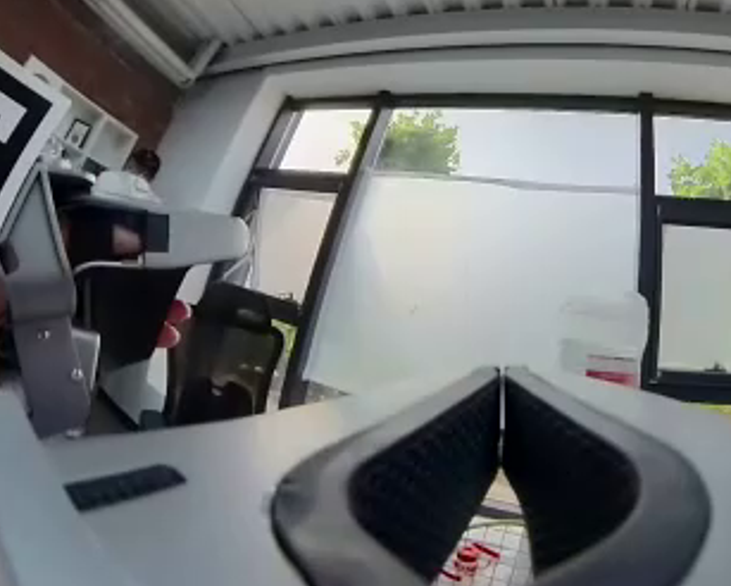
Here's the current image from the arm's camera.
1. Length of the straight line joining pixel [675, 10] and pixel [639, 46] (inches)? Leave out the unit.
10.8
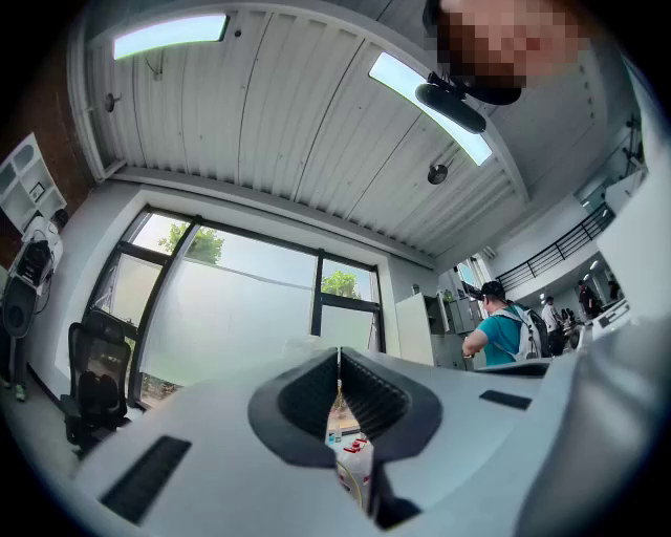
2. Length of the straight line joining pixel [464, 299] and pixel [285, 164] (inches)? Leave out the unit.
98.6
